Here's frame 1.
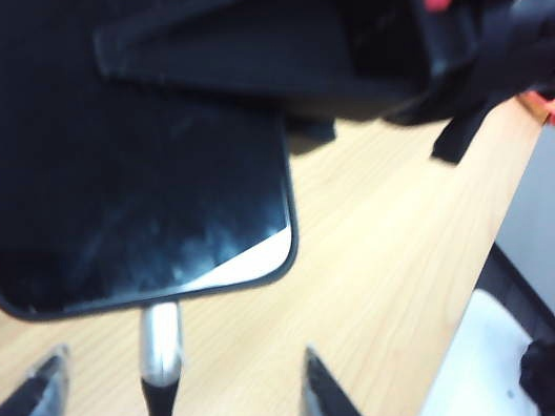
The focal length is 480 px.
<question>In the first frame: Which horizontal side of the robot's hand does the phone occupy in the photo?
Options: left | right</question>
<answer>left</answer>
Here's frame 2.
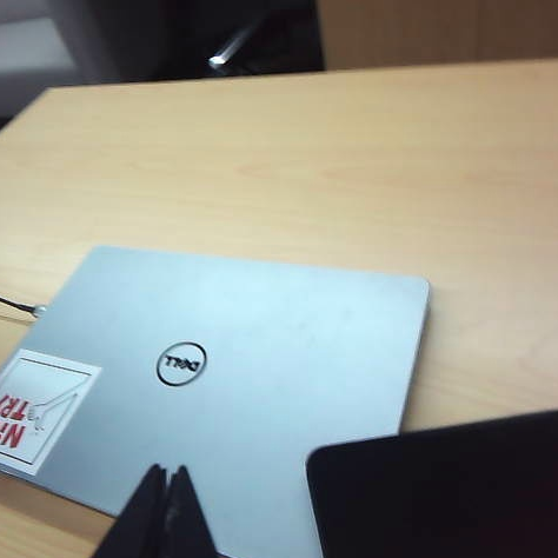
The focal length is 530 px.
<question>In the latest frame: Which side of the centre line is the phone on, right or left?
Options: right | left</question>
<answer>right</answer>
